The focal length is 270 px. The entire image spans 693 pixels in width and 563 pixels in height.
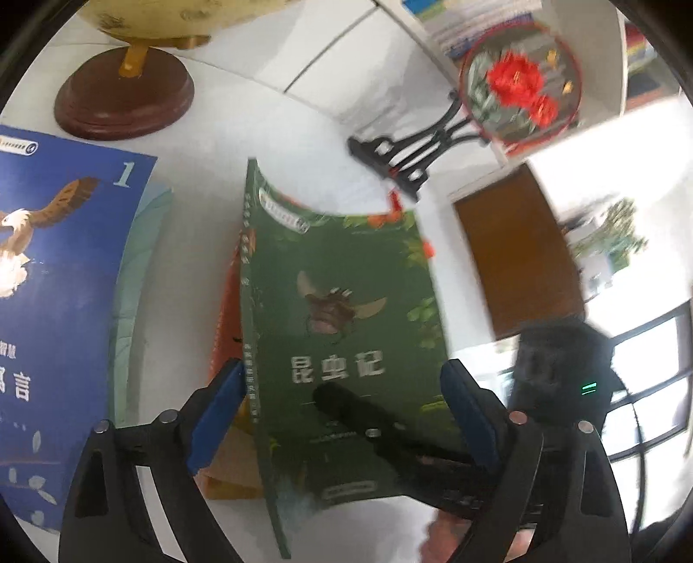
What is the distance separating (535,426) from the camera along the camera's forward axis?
0.059 m

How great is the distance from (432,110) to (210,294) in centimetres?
42.8

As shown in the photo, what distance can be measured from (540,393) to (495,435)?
6.1 cm

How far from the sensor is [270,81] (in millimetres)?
254

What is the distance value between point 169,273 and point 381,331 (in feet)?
0.439

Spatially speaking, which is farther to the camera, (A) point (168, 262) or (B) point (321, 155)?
(B) point (321, 155)

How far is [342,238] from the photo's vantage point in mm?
194

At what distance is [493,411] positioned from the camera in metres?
0.071

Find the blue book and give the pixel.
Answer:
[65,277]

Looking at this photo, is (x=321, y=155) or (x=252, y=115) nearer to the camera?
(x=252, y=115)

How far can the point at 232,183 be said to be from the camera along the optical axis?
0.177 metres

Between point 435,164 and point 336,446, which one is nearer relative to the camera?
point 336,446

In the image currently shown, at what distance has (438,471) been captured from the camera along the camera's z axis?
0.072m

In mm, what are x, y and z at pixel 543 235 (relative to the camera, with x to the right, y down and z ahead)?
(438, -116, 454)

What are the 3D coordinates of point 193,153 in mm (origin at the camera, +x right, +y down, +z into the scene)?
(-112, -101, 157)

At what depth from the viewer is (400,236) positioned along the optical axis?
199mm

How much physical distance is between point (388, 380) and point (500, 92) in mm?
372

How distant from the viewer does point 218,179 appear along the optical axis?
0.168 m
